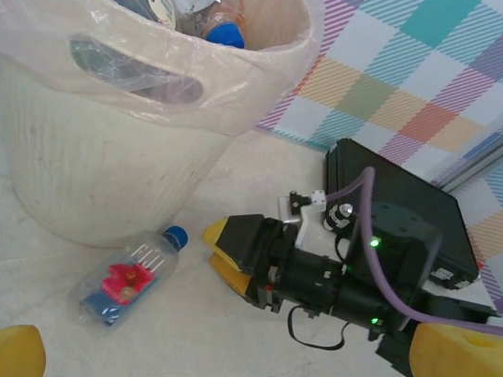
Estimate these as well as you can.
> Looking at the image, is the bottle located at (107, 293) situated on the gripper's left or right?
Left.
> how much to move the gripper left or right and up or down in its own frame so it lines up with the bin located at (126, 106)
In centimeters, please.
Left by 6.5 cm / up by 2.5 cm.
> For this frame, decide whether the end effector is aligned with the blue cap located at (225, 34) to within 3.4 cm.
No.
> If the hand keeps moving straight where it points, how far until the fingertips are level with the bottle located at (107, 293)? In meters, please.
~0.233 m.
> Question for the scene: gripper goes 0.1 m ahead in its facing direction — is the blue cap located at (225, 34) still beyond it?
Yes.
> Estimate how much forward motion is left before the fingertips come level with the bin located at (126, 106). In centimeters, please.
~18.2 cm.
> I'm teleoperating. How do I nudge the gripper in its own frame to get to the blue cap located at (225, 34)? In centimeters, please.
Right by 0.2 cm / up by 6.7 cm / forward by 27.0 cm.
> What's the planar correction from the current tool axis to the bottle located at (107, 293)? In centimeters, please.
Left by 12.0 cm / down by 17.5 cm.
